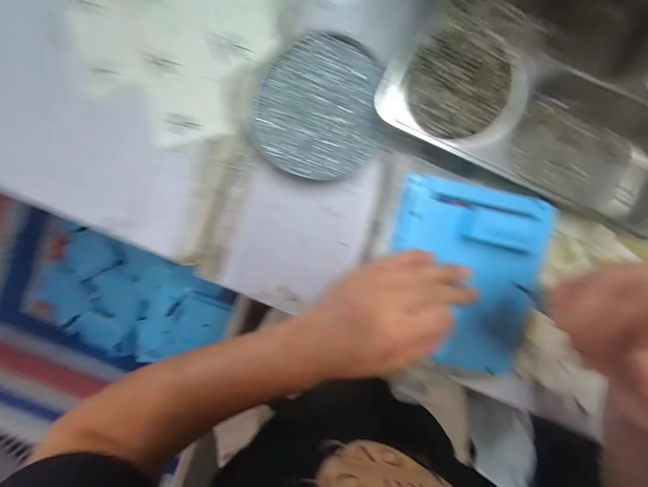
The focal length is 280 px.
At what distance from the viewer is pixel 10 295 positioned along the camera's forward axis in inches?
35.36

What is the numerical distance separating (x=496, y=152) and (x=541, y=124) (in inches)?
2.73

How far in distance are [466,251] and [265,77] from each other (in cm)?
24.8

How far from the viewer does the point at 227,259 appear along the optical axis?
303mm

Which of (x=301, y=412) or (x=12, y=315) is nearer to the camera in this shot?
(x=301, y=412)

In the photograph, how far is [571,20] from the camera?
0.827 feet

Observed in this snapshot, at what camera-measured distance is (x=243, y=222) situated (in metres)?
0.301

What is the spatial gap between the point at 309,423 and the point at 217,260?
27.4cm

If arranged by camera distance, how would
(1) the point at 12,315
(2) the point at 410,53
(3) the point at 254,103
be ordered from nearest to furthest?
(2) the point at 410,53
(3) the point at 254,103
(1) the point at 12,315

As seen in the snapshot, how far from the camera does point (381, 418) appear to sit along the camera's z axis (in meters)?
0.395

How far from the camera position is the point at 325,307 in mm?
227

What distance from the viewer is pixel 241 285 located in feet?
0.994

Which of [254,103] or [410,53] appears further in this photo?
[254,103]

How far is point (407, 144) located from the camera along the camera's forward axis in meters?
0.269

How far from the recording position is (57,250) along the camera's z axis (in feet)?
3.186

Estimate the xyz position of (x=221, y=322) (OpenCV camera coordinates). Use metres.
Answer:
(-0.265, 0.202, 0.710)

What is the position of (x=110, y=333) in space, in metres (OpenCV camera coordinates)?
(-0.689, 0.289, 0.886)

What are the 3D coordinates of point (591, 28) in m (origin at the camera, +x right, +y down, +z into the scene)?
(0.246, -0.198, 0.253)

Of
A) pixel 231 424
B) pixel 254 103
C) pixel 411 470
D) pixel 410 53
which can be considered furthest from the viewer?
pixel 231 424

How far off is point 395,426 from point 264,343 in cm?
27.0

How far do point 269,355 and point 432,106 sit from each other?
26.0 centimetres

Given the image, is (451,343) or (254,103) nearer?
(451,343)

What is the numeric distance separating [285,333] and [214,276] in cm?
11.6
